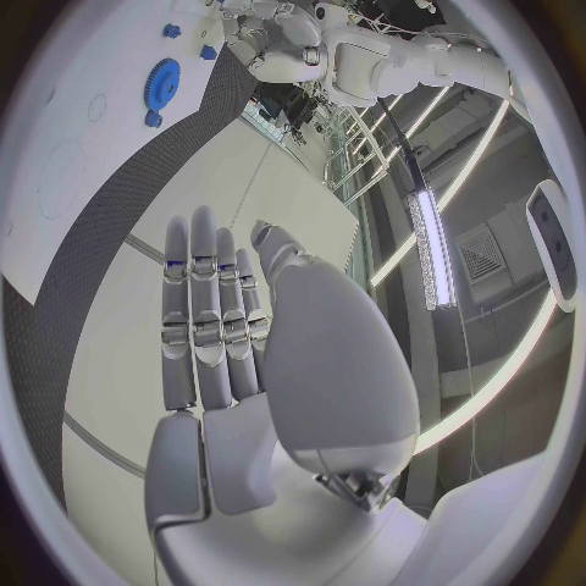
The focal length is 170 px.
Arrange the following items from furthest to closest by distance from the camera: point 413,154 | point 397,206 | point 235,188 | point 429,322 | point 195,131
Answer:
1. point 397,206
2. point 429,322
3. point 235,188
4. point 413,154
5. point 195,131

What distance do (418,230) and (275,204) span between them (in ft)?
3.088

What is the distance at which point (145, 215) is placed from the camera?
2.601ft

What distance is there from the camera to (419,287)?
1.770 meters

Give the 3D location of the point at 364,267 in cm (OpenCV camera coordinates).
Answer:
(118.9, -30.7, 241.2)

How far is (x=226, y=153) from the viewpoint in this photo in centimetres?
97.4

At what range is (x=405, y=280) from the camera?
1.956 m

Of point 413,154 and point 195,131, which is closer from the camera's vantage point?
point 195,131

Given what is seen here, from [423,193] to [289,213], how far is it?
0.891 meters

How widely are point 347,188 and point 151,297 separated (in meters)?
3.760

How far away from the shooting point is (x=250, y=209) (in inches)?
44.43

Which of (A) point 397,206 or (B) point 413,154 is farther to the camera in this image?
(A) point 397,206

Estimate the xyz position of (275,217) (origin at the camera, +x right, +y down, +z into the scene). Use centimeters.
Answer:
(-9.3, -43.9, 116.8)

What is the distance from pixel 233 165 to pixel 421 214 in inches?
45.35

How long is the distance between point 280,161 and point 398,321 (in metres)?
2.056

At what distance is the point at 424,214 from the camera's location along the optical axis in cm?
47.0

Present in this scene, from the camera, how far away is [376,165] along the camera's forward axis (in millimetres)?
2660

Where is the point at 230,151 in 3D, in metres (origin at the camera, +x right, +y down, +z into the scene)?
(-0.414, -0.806, 0.979)

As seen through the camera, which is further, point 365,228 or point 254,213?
point 365,228

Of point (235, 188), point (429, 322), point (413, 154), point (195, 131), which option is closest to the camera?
point (195, 131)

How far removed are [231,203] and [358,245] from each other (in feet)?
7.124

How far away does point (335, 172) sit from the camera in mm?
2764

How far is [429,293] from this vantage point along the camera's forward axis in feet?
1.480
